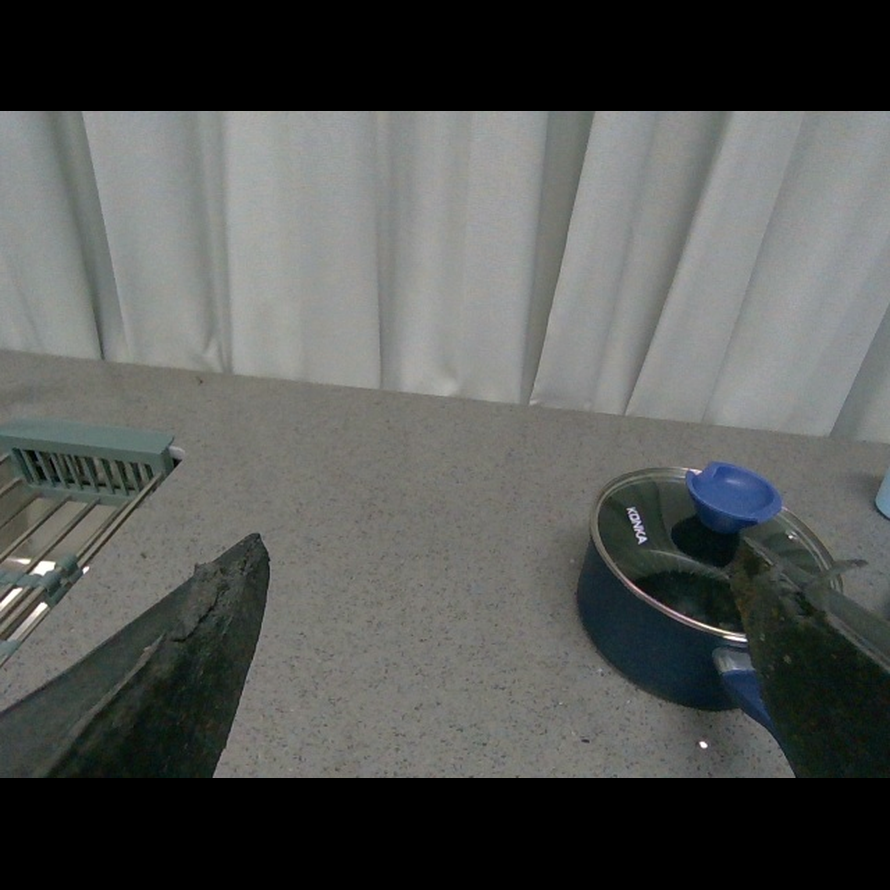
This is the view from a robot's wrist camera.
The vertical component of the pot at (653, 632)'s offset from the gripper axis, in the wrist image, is 20.7 centimeters down.
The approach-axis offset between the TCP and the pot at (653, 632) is 16.7 centimeters.
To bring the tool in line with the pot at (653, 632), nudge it right.
